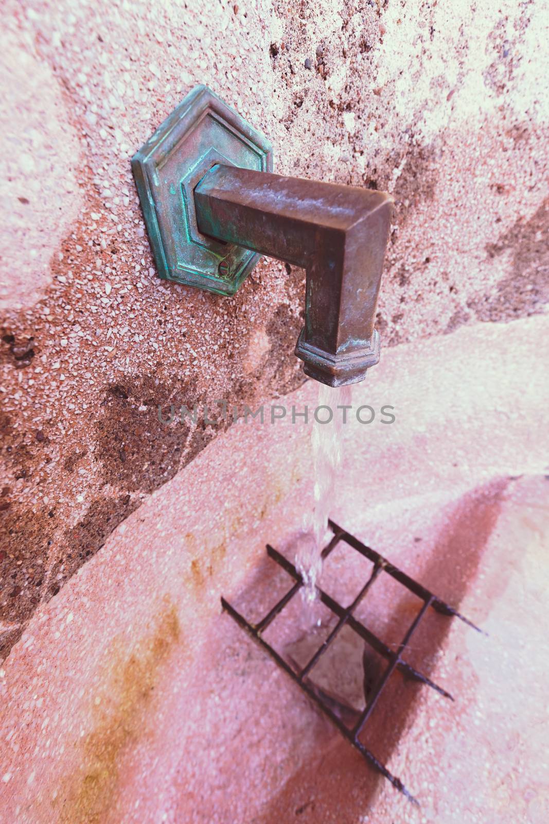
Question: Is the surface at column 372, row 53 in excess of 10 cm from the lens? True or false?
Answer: True

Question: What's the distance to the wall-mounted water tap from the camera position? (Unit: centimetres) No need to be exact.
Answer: 23 cm

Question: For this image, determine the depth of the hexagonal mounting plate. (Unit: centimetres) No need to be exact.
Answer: 26 cm

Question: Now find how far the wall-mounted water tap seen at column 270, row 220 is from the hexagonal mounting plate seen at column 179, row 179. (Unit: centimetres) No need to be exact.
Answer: 7 cm

